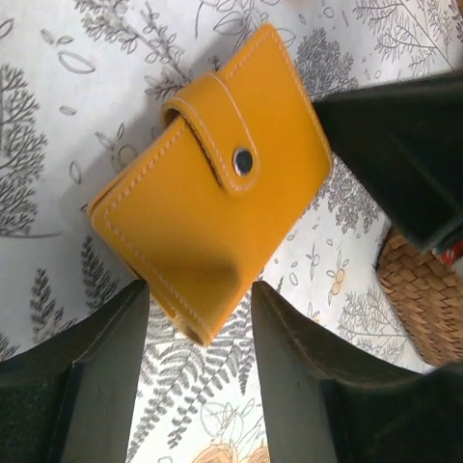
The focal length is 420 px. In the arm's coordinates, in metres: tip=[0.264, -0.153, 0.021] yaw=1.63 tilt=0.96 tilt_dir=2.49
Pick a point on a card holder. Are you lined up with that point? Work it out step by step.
Card holder: at (197, 211)
Going straight down, the gripper lands at: (200, 288)
Gap right in the picture ≈ -0.004 m
Gap up in the picture ≈ 0.028 m
Picture right, in the arm's axes = (cos(yaw), sin(yaw)) = (cos(1.63), sin(1.63)) = (-0.059, 0.998)
Picture up, in the arm's axes = (-sin(yaw), cos(yaw)) = (-0.998, -0.059)
Move = gap right × picture right + gap up × picture up = -0.004 × (-0.059, 0.998) + 0.028 × (-0.998, -0.059) = (-0.028, -0.006) m
Target = tip + move = (0.264, -0.153) + (-0.028, -0.006) = (0.236, -0.159) m
Length of the move = √((-0.028)² + (-0.006)²) = 0.029 m
Lined up (within 0.02 m)? 0.029 ≥ 0.02, so no
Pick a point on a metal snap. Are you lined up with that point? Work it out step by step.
Metal snap: at (242, 156)
Going straight down, the gripper lands at: (200, 288)
Gap right in the picture ≈ 0.013 m
Gap up in the picture ≈ 0.046 m
Picture right, in the arm's axes = (cos(yaw), sin(yaw)) = (cos(1.63), sin(1.63)) = (-0.059, 0.998)
Picture up, in the arm's axes = (-sin(yaw), cos(yaw)) = (-0.998, -0.059)
Move = gap right × picture right + gap up × picture up = 0.013 × (-0.059, 0.998) + 0.046 × (-0.998, -0.059) = (-0.047, 0.010) m
Target = tip + move = (0.264, -0.153) + (-0.047, 0.010) = (0.217, -0.143) m
Length of the move = √((-0.047)² + 0.010²) = 0.048 m
Lined up (within 0.02 m)? 0.048 ≥ 0.02, so no
